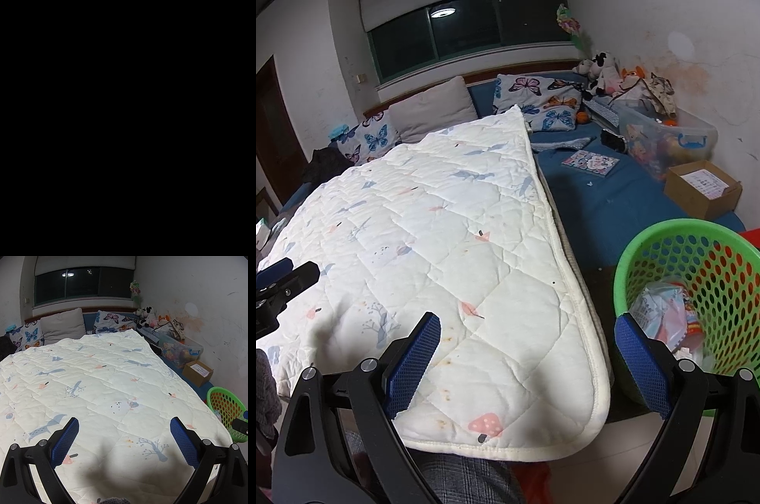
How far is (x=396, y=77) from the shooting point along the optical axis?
1837 millimetres

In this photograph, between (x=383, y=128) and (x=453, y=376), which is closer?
(x=453, y=376)

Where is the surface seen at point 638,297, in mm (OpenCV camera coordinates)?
(200, 72, 324)

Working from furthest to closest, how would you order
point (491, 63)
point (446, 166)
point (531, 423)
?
point (491, 63), point (446, 166), point (531, 423)

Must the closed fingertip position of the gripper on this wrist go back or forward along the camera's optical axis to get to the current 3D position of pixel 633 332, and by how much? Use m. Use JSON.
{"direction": "back", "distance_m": 0.043}

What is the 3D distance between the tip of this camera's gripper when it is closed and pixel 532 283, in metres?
0.092

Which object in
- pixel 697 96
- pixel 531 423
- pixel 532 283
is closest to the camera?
pixel 531 423

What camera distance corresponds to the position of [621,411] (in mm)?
323

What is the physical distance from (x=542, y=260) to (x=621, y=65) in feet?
5.407

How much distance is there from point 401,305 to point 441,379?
0.312 feet

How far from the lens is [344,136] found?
1455 millimetres

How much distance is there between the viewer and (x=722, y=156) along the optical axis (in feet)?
1.965

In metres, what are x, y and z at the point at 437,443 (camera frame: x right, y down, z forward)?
(-0.059, 0.149, 0.135)

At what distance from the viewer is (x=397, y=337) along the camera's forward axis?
20.5 centimetres

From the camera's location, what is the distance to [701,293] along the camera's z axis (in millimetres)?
314

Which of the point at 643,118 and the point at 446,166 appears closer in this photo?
the point at 446,166

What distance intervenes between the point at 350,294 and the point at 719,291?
1.826ft

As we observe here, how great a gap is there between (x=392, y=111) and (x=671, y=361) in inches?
76.22

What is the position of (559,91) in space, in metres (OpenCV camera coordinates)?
(0.321, -1.080, 1.307)

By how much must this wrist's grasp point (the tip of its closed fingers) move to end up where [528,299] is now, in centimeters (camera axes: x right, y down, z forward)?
(0.7, 0.6, 8.1)

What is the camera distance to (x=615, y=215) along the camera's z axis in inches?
27.27

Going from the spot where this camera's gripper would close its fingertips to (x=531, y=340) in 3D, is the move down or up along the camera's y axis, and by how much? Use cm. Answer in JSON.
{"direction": "down", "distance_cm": 3.5}

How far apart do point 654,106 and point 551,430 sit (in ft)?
4.244

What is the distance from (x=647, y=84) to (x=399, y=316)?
131.5cm

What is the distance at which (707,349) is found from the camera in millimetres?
304

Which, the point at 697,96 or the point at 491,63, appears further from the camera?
the point at 491,63

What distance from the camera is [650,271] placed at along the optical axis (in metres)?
0.318
